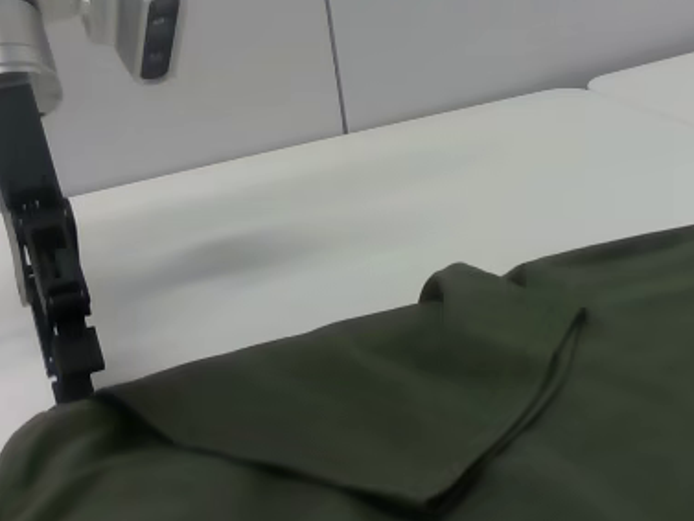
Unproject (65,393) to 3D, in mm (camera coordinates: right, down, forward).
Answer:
(-134, 63, 536)

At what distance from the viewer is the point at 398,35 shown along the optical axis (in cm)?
92.8

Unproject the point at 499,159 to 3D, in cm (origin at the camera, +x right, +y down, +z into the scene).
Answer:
(11.3, -7.5, 81.8)

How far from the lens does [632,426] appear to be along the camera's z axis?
46.5 centimetres

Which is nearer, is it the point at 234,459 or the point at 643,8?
the point at 234,459

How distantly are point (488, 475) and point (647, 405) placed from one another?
0.268 feet

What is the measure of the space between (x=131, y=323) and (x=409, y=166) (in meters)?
0.28

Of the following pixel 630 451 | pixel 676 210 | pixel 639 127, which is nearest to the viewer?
pixel 630 451

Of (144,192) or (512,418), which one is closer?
(512,418)

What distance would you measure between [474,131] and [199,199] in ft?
0.75

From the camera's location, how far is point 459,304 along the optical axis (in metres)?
0.57

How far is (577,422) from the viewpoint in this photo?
473mm

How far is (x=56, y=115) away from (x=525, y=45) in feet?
1.32

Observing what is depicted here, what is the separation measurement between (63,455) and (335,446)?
0.12m

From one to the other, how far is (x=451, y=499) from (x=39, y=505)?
6.66 inches

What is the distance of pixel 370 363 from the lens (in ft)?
1.76

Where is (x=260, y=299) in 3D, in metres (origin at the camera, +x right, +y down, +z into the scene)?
(-0.050, 0.022, 0.645)

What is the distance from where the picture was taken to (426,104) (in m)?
0.96

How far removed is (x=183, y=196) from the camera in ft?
2.75

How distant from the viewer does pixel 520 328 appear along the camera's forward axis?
550 mm

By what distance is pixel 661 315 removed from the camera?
549 mm

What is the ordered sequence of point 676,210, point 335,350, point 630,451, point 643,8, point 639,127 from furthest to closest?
point 643,8 → point 639,127 → point 676,210 → point 335,350 → point 630,451

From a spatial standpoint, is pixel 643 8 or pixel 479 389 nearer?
pixel 479 389
